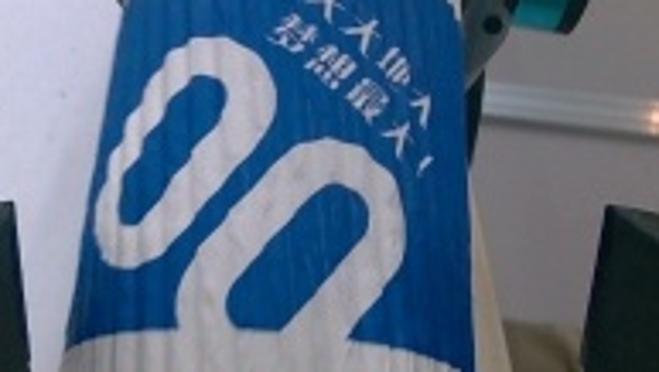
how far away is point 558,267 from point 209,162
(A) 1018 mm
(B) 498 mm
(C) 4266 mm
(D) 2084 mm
A
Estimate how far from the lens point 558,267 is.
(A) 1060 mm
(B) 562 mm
A
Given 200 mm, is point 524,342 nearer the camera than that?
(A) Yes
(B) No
B
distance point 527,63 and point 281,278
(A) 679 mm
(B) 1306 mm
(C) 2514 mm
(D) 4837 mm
B
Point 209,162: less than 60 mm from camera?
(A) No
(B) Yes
A
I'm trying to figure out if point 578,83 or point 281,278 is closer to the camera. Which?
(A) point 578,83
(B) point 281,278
B
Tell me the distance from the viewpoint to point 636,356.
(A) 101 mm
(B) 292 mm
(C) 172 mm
A
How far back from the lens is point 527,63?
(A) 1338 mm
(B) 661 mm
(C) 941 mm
A
